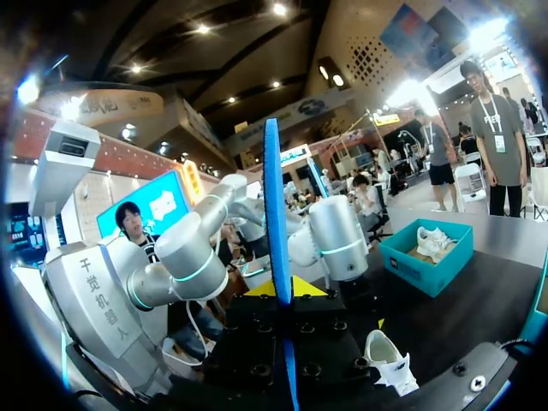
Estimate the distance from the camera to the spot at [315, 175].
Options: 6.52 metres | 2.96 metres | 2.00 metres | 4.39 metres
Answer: 2.96 metres
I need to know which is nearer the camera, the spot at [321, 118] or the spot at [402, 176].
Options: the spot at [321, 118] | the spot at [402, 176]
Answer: the spot at [402, 176]
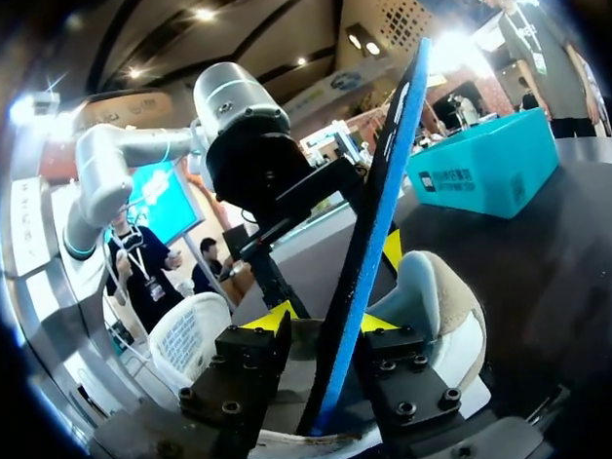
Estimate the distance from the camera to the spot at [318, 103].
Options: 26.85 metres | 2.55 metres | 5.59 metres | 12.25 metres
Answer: 5.59 metres
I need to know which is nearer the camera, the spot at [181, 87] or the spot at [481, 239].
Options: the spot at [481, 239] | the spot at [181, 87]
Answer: the spot at [481, 239]
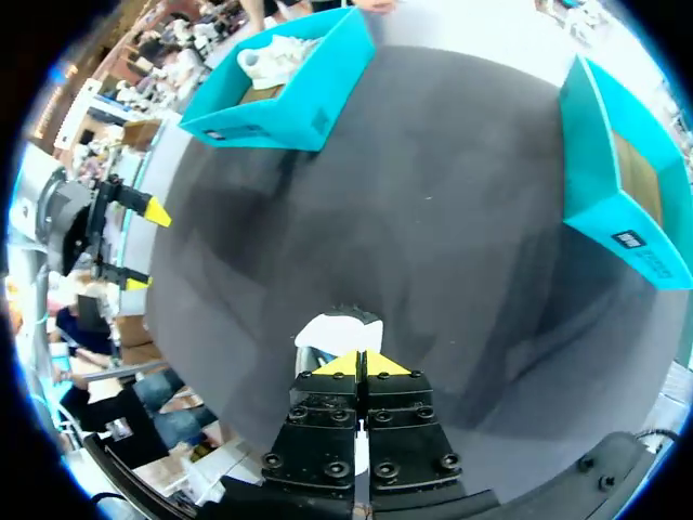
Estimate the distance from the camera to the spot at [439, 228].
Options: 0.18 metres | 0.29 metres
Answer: 0.29 metres
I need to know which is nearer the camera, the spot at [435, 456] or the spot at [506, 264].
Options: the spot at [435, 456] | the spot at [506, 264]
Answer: the spot at [435, 456]
